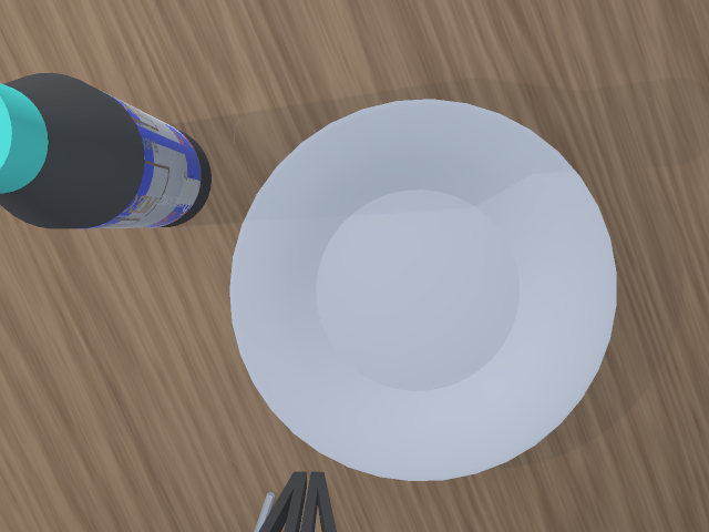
- How far is the point at (x=70, y=288) from where the picture was taken? Report lengths in mm.
- 238 mm
- What's the distance from my viewpoint to the plate at (x=423, y=289)? Report lengths in mm.
- 229 mm
- Is the bottle at (x=93, y=160) nearer to the camera than the point at (x=469, y=329), or the other way round?
- the bottle at (x=93, y=160)
- camera to the point at (x=332, y=108) distance pls
Report lengths in mm.
- 226 mm
- From the camera, how far is the point at (x=257, y=87)? Report lengths in mm.
- 226 mm
